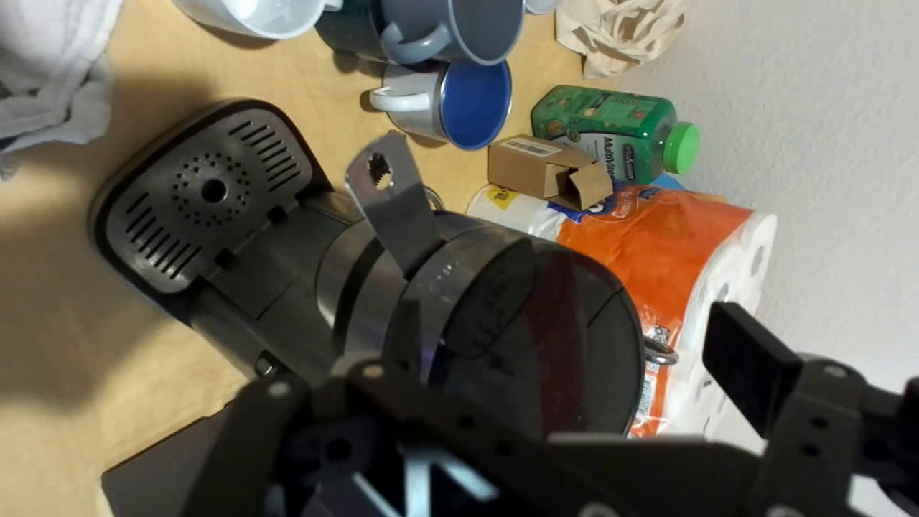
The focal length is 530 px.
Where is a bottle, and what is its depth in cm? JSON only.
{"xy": [603, 132], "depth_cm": 61.8}
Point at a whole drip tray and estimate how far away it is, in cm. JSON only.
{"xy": [212, 187], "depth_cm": 39.4}
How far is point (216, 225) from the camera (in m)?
0.400
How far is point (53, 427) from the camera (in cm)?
38.0
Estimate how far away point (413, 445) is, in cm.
9.4
